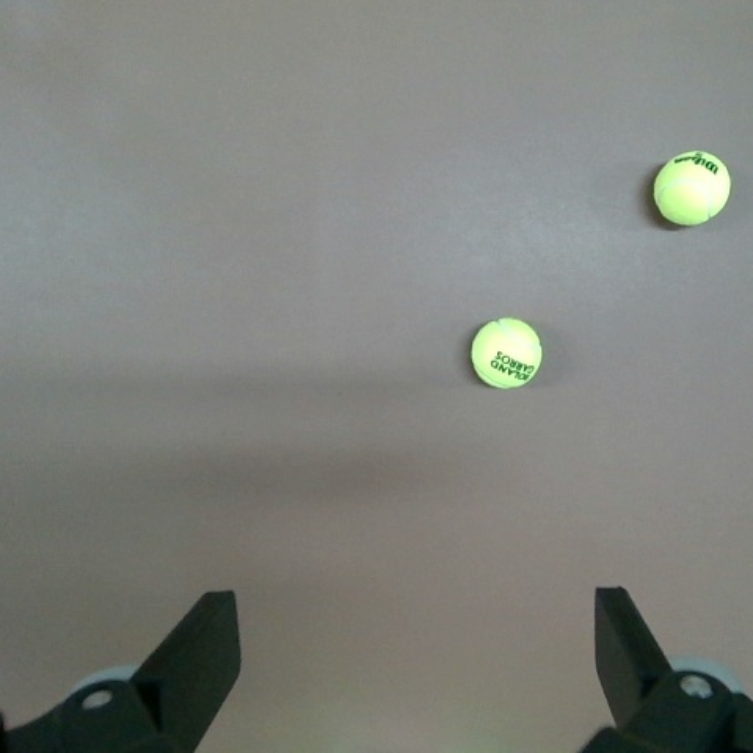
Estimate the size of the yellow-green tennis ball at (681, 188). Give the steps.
True span: about 6.9 cm
Edges: (654, 188), (730, 188)
Span in pixels = 730 - 654 = 76 px
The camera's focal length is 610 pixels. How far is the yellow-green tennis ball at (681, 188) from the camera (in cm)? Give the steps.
Depth = focal length * true span / span in pixels = 610 * 6.9 / 76 = 55.4 cm
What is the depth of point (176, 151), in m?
0.596
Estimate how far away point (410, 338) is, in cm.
62.7
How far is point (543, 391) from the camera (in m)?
0.636
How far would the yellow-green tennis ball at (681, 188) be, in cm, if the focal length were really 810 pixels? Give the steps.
Depth = focal length * true span / span in pixels = 810 * 6.9 / 76 = 73.5 cm
